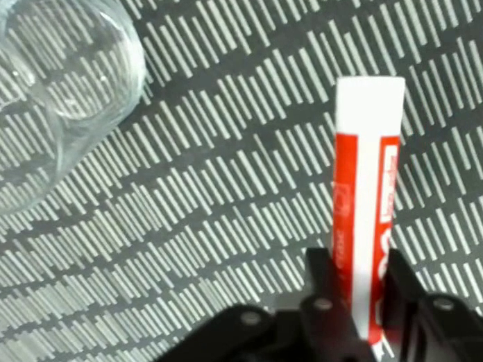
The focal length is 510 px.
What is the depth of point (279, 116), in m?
0.249
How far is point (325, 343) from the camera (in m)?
0.104
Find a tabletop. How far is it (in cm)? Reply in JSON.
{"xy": [227, 197], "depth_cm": 27.9}
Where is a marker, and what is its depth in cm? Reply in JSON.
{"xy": [366, 191], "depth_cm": 14.0}
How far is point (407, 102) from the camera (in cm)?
23.3
